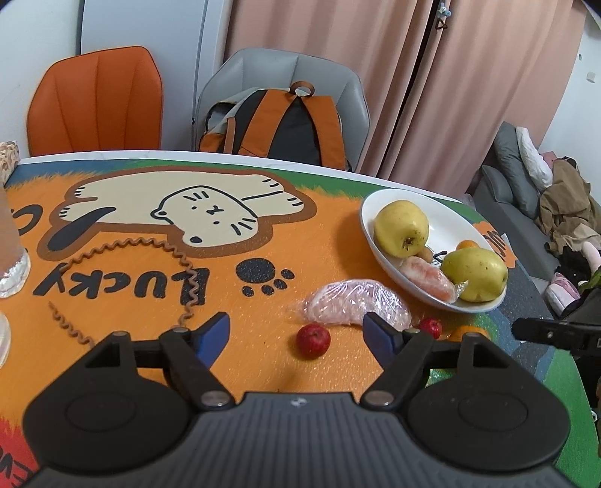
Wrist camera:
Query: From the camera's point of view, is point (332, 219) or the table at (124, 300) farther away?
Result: point (332, 219)
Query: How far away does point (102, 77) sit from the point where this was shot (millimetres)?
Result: about 607 mm
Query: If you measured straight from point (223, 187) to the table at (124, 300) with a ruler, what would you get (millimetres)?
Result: about 201 mm
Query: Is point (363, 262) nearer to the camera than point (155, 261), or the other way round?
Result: point (155, 261)
